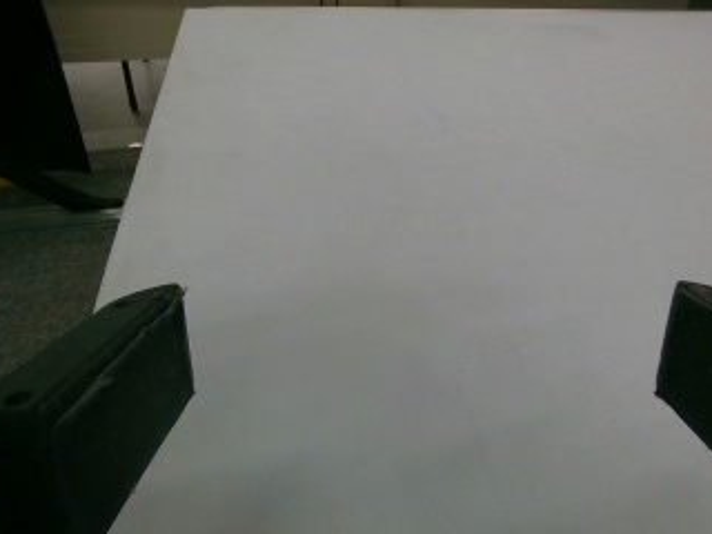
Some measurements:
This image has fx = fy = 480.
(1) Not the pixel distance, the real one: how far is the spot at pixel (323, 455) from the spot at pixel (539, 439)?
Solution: 2.4 in
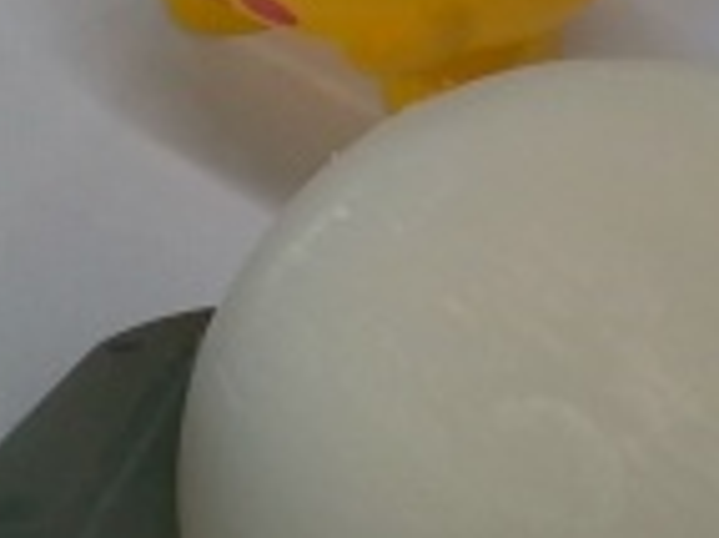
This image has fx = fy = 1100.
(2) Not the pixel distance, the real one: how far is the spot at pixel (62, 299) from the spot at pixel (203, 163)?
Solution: 1.4 in
